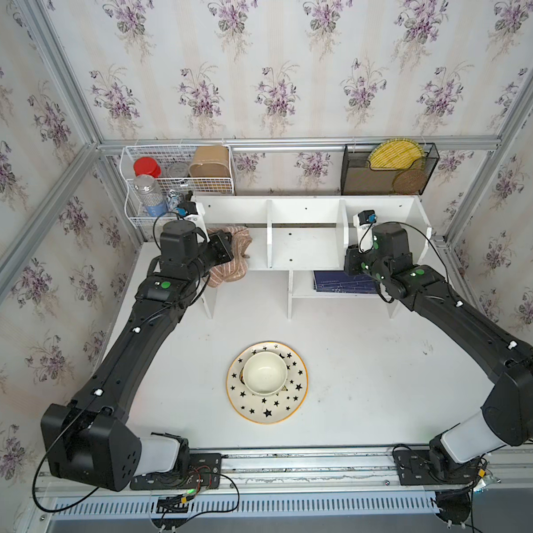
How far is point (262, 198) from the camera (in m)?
0.826
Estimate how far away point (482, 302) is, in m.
1.107
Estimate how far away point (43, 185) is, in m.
0.782
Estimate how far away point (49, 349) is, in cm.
79.7
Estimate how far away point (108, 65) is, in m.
0.821
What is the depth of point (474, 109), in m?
0.924
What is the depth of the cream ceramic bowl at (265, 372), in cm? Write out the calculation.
Edges: (243, 372), (287, 372)
Physical size ~ 11.9 cm
Size in the image = 287 - 243 = 44 px
Focal length ~ 320 px
Depth = focal length * physical size / size in the image = 320 * 11.9 / 44 = 86.5 cm
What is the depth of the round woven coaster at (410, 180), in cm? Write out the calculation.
Edges: (394, 180), (427, 180)
Physical size ~ 10.0 cm
Size in the image = 427 - 394 = 33 px
Depth = focal length * physical size / size in the image = 320 * 10.0 / 33 = 97.0 cm
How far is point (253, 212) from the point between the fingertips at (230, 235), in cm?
12.9
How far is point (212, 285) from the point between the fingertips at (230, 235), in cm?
12.9
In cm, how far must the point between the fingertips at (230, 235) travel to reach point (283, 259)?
15.4
